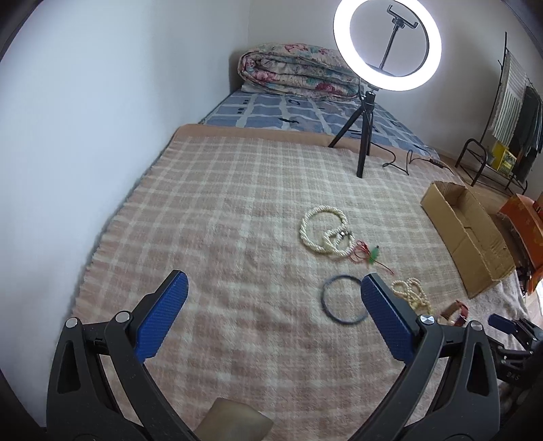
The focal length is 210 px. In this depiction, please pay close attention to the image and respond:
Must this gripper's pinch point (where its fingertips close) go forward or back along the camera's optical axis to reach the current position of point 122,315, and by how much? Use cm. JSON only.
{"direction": "back", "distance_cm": 7.0}

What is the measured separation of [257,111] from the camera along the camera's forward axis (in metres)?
0.767

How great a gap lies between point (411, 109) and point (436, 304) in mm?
1855

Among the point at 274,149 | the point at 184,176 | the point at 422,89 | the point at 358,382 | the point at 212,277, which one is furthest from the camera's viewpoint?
the point at 422,89

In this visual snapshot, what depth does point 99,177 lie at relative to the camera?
0.852 ft

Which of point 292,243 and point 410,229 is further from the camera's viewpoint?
point 410,229

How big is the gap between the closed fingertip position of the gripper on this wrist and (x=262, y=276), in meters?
0.134

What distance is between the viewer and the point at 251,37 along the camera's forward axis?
3.512 feet

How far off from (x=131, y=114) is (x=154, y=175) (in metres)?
0.140

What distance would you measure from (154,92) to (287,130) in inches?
16.20

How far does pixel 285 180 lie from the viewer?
0.406 meters

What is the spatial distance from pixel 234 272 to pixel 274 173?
0.234 metres

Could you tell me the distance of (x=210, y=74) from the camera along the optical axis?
67.4cm

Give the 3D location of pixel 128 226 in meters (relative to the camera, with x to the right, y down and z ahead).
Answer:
(-0.234, 0.020, 0.283)

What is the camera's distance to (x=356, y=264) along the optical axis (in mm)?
278

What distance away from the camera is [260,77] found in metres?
0.945

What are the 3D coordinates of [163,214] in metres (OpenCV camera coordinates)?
(-0.178, 0.001, 0.311)

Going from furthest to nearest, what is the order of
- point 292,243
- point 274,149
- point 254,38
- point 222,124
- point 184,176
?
point 254,38
point 222,124
point 274,149
point 184,176
point 292,243

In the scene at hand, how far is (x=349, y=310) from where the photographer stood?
22.8 cm

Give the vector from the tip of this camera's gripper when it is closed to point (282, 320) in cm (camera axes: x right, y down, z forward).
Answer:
(1.2, 8.6, 8.7)

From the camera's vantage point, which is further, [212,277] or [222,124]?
[222,124]

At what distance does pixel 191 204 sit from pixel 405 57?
1.775ft

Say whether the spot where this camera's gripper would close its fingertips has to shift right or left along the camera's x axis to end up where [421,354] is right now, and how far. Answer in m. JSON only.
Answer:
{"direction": "right", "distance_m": 0.049}

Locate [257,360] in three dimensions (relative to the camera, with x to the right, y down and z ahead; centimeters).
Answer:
(-1.6, 15.5, 18.1)

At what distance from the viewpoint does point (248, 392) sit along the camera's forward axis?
0.507ft

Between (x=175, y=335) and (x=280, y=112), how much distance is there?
0.806 meters

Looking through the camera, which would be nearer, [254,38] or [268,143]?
[268,143]
